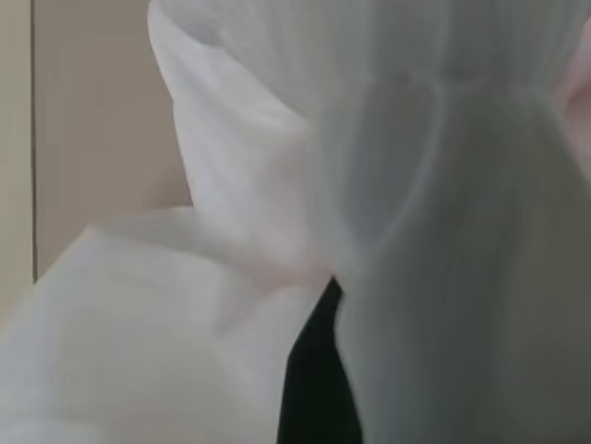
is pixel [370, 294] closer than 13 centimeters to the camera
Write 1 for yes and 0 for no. 1
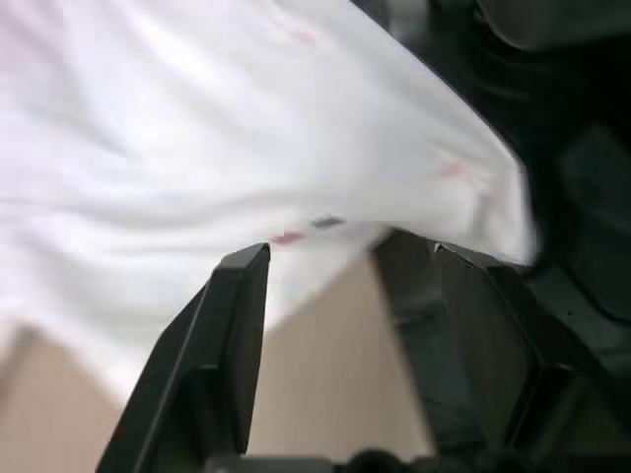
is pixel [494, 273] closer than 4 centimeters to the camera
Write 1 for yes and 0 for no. 0
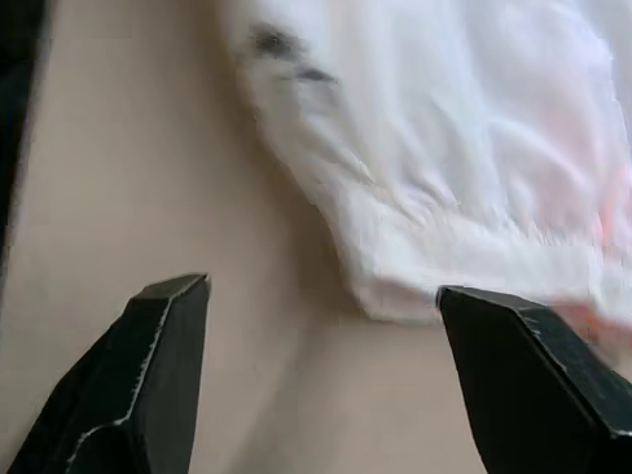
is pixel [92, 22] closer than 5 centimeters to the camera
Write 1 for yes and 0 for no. 0
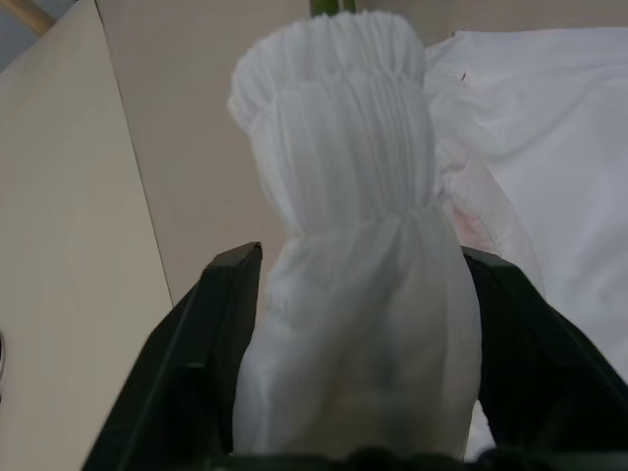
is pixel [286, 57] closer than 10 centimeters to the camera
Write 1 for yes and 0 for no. 1
